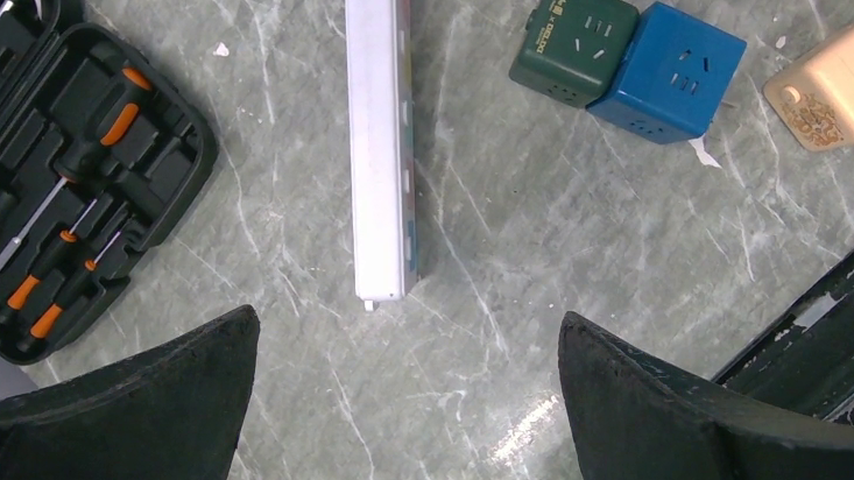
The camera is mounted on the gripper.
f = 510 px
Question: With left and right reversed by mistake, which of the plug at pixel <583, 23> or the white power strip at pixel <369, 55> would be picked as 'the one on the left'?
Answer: the plug

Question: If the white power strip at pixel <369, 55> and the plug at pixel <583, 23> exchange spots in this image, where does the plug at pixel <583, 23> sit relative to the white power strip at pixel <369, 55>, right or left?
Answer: left

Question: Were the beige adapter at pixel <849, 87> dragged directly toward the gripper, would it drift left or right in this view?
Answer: left

